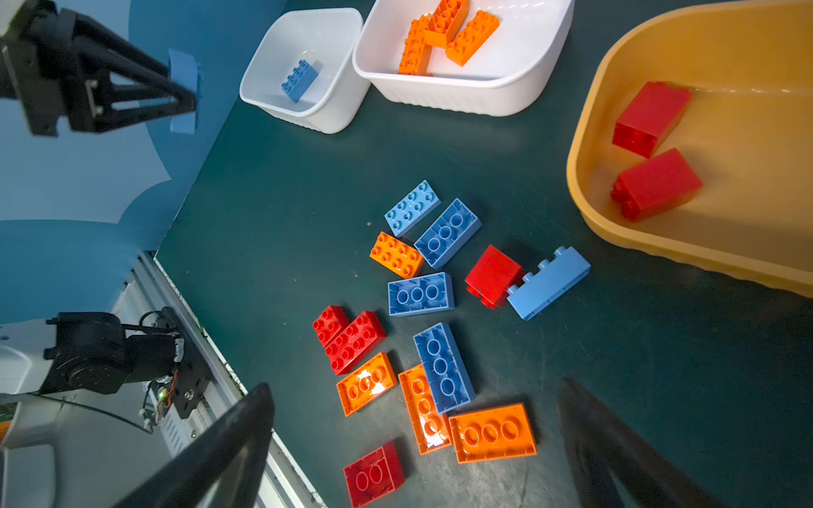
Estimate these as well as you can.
How far apart are the jaw tips and the yellow plastic tub located at (735, 50), in cm? Leave out the unit.
=> 32.6
How far apart are the jaw tips and the red lego located at (650, 117), in cm? Leave out the unit.
=> 27.7
How far apart are the jaw tips and the blue lego located at (565, 270), in cm? Leave out the unit.
=> 18.5
